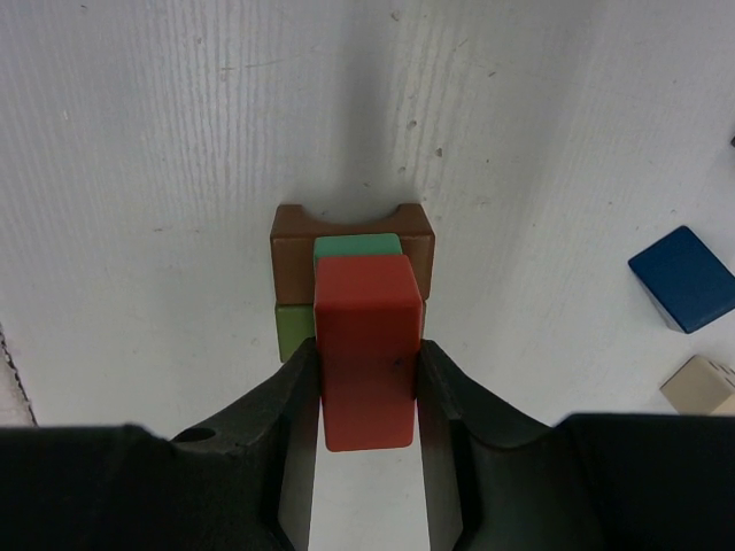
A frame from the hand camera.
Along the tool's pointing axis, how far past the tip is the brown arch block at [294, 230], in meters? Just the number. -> 0.036
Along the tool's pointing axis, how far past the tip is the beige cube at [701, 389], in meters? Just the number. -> 0.028
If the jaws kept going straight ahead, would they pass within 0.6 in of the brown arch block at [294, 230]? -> Nope.
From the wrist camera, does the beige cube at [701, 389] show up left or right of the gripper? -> right
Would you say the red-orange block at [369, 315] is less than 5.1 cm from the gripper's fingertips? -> Yep.
